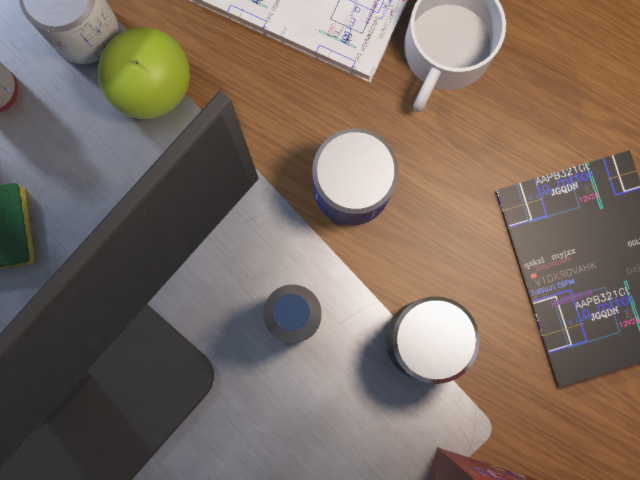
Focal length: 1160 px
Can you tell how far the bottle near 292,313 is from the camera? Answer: 37.0 inches
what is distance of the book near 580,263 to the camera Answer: 42.6 inches
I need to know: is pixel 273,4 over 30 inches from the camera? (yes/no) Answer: Yes
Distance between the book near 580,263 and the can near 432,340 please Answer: 7.6 inches
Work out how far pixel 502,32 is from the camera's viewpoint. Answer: 40.8 inches
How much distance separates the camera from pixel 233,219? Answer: 43.1 inches
